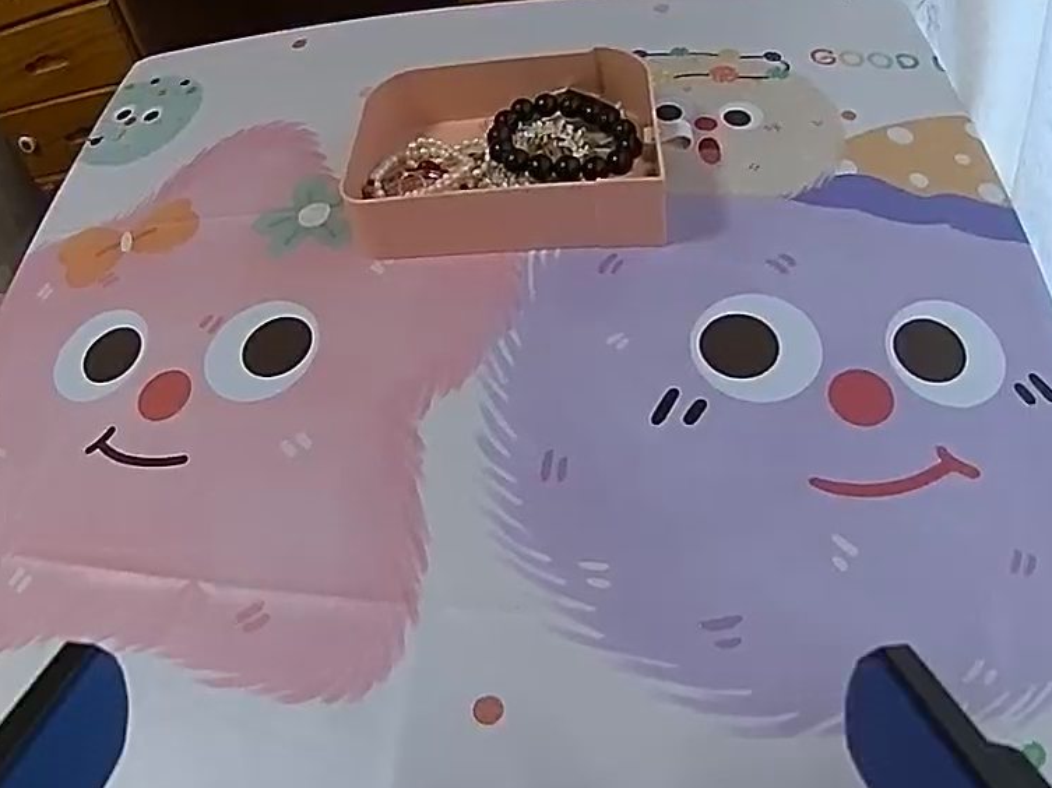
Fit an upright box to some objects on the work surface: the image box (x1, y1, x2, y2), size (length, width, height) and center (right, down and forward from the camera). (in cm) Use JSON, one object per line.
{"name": "pink tray", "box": [342, 48, 666, 258], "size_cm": [18.4, 14.6, 3.5], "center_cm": [-1.4, -14.1, 49.4]}

